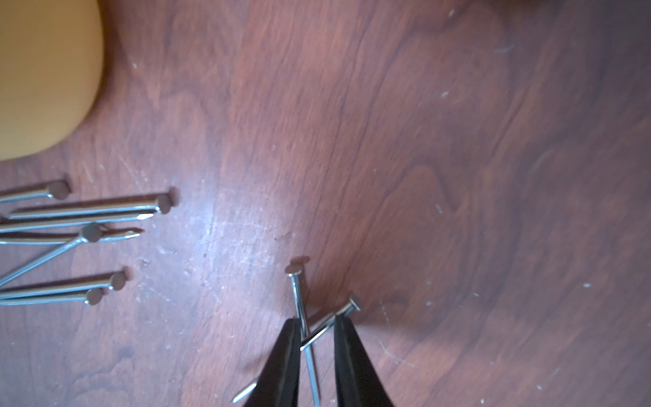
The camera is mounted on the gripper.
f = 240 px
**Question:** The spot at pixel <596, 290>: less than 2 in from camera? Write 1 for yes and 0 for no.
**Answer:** 0

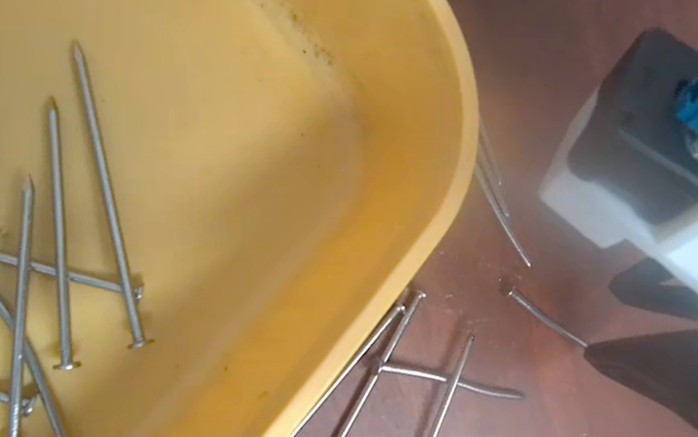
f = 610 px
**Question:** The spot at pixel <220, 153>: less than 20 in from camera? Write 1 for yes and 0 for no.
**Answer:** 1

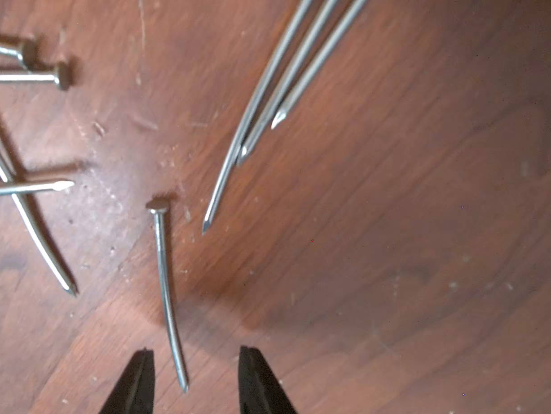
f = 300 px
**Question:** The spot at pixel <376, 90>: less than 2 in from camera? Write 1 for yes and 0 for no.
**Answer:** 0

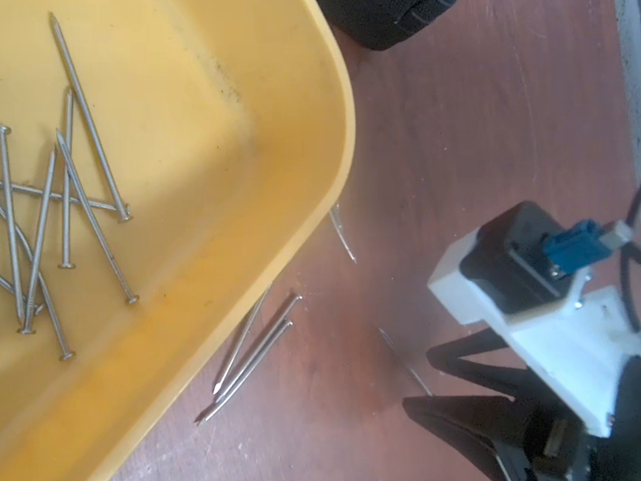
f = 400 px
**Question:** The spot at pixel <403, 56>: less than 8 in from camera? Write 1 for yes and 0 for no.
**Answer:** 0

